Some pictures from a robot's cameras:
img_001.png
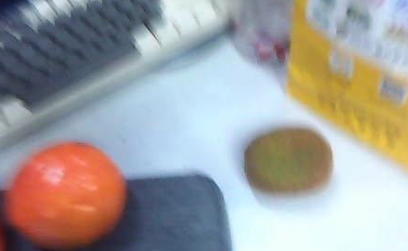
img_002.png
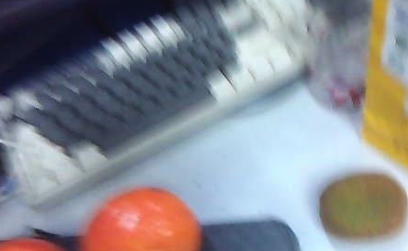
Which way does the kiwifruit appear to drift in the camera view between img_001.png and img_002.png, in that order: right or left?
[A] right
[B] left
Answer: A
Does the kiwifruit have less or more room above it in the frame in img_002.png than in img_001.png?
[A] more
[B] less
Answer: A
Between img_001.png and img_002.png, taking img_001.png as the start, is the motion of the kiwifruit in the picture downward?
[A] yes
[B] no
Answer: A
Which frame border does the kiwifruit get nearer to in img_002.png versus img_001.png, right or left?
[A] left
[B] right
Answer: B
